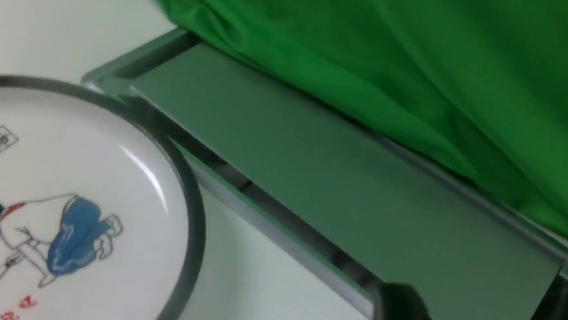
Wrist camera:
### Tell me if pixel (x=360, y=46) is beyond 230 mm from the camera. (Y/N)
Y

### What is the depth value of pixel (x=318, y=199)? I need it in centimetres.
The depth of pixel (x=318, y=199) is 34.3 cm.

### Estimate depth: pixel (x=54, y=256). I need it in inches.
From the lens, pixel (x=54, y=256) is about 11.0 in away.

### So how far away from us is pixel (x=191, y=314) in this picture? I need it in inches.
Pixel (x=191, y=314) has a depth from the camera of 11.1 in.

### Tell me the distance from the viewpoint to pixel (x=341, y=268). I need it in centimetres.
The camera sees pixel (x=341, y=268) at a depth of 31.4 cm.

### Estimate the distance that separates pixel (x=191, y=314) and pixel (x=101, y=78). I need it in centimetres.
A string stretched from pixel (x=191, y=314) to pixel (x=101, y=78) would measure 17.3 cm.

